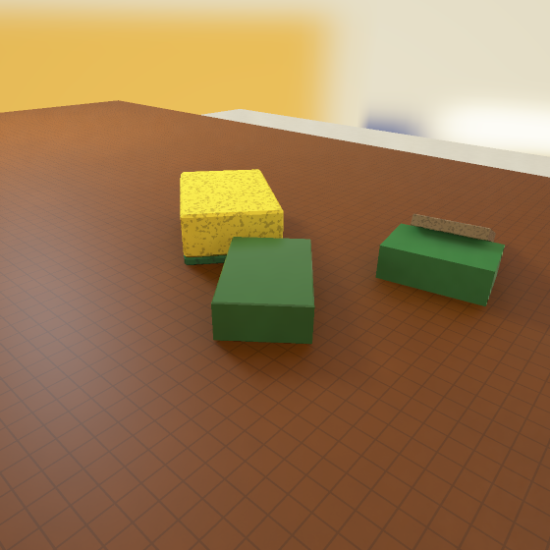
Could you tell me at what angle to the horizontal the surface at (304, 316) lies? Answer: 90°.
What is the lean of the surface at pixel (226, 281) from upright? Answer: 90°.
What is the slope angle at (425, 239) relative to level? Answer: 0°.
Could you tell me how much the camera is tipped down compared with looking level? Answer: 28°.
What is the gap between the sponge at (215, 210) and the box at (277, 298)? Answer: 0.8 centimeters.
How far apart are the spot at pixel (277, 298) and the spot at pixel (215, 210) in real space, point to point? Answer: 10.8 centimeters.
